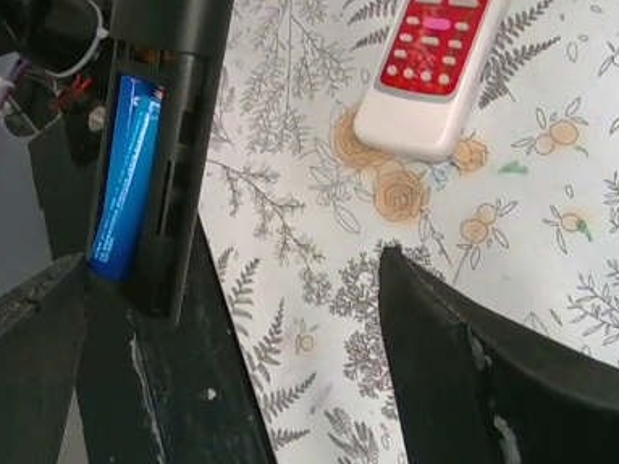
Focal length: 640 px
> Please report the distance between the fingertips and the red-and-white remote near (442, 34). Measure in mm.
223
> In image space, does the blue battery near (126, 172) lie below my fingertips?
no
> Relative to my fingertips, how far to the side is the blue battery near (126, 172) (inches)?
0.9 left
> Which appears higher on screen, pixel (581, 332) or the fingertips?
the fingertips
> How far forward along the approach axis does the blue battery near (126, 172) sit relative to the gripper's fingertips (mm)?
10
